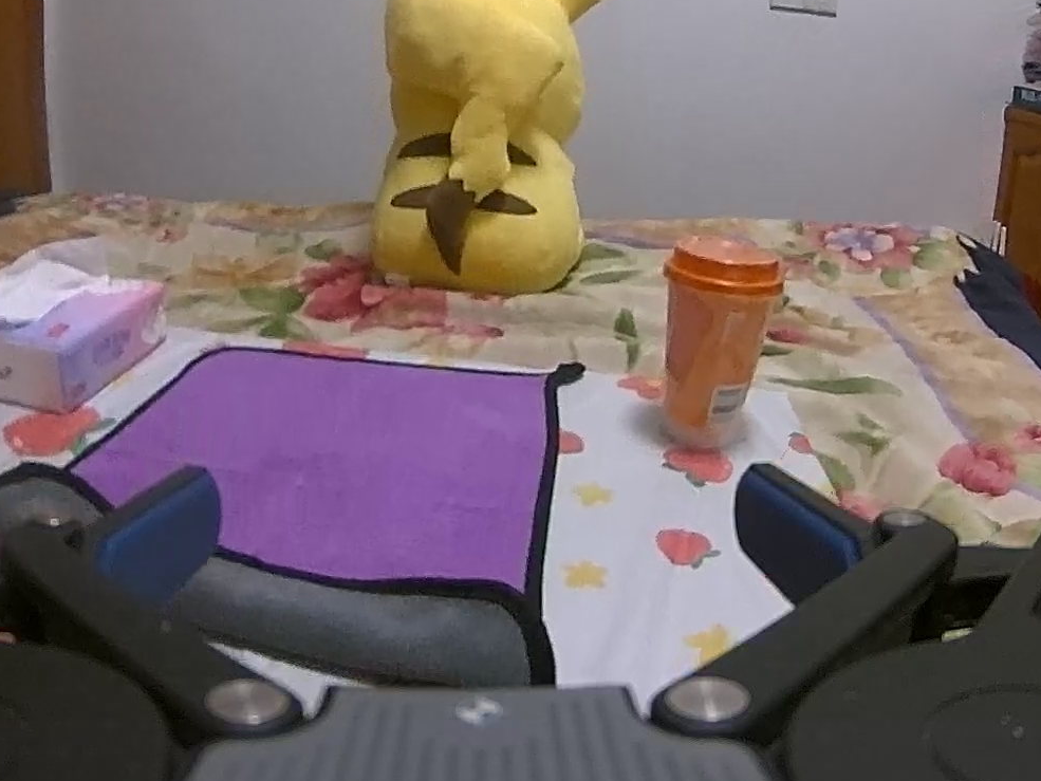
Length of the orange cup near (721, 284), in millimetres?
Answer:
140 mm
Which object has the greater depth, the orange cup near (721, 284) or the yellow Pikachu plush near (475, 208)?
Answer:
the yellow Pikachu plush
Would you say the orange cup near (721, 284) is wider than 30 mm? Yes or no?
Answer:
yes
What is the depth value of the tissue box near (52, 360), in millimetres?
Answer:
490 mm
